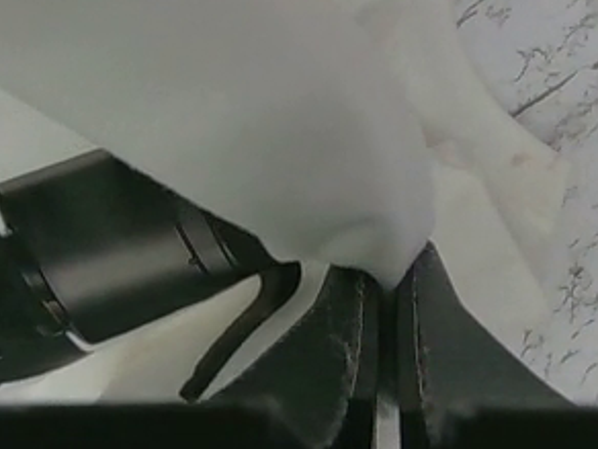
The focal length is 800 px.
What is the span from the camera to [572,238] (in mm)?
322

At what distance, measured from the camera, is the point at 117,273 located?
0.566 feet

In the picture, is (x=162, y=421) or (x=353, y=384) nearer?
(x=162, y=421)

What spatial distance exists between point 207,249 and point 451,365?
0.090 metres

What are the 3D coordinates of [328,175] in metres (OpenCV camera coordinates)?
(0.006, -0.009, 0.144)

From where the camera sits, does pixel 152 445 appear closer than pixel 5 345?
Yes

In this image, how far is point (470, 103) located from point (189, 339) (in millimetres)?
134

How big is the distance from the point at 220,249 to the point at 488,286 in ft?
0.551

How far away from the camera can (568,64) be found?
0.292m

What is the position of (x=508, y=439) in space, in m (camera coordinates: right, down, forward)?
(0.009, 0.009, 0.033)

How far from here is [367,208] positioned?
0.139 metres

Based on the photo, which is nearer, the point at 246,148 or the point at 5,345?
the point at 246,148

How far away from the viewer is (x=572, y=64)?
0.293m

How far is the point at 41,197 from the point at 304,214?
60 mm

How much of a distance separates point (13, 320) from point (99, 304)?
0.018 m

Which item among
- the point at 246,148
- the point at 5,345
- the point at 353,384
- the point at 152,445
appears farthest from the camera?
the point at 5,345

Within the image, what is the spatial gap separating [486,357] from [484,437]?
57mm

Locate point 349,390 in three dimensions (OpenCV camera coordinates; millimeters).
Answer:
(5, 17, 83)

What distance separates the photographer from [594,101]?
30.2 centimetres

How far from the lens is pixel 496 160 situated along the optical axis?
0.294m

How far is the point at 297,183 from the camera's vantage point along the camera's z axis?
0.146m

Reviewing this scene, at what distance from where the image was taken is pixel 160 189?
0.170 m

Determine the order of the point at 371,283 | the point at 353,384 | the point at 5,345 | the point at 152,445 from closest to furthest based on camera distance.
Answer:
the point at 152,445 → the point at 353,384 → the point at 371,283 → the point at 5,345
